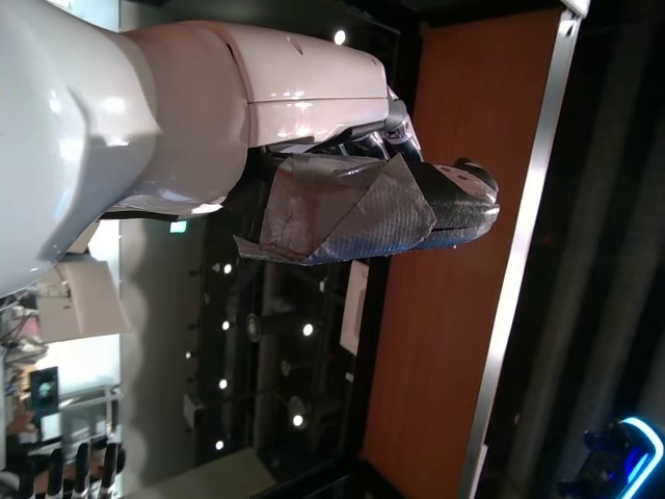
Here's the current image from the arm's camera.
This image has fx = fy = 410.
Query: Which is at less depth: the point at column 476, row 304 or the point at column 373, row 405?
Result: The point at column 476, row 304
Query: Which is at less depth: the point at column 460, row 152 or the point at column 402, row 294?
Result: The point at column 460, row 152
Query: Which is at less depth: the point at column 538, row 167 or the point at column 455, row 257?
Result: The point at column 538, row 167
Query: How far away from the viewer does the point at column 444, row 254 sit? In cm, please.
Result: 72.2 centimeters
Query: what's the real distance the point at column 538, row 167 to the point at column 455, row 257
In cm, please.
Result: 19.4 centimeters
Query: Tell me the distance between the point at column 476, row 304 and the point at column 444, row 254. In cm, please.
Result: 10.5 centimeters
